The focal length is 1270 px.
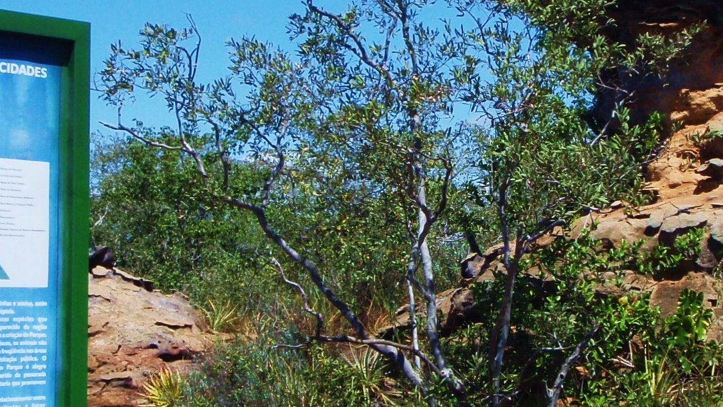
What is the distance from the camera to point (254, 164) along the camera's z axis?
29.7 ft

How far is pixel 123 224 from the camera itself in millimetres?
22306

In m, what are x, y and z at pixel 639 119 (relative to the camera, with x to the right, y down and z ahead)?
(2.63, -0.79, 11.84)

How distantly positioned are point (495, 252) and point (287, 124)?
161 cm

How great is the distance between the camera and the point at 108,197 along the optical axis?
19.8m

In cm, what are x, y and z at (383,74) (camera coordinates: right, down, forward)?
(14, -84, 821)

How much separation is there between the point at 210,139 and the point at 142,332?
19.4 ft

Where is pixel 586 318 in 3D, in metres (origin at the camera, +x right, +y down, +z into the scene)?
(1.44, 0.74, 8.13)

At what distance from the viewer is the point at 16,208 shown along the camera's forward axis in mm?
5267

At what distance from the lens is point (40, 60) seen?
5390 millimetres

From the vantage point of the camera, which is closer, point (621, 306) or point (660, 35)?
point (621, 306)

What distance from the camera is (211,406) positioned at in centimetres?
892

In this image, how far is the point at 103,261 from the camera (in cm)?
1648

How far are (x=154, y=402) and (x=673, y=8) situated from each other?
20.3ft

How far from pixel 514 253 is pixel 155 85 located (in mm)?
2530

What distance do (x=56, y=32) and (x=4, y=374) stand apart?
4.57 feet

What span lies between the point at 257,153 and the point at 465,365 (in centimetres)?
192

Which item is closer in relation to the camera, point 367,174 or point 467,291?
point 367,174

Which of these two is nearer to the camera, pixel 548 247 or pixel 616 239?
pixel 548 247

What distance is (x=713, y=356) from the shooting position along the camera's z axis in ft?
26.7

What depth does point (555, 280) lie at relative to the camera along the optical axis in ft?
26.8
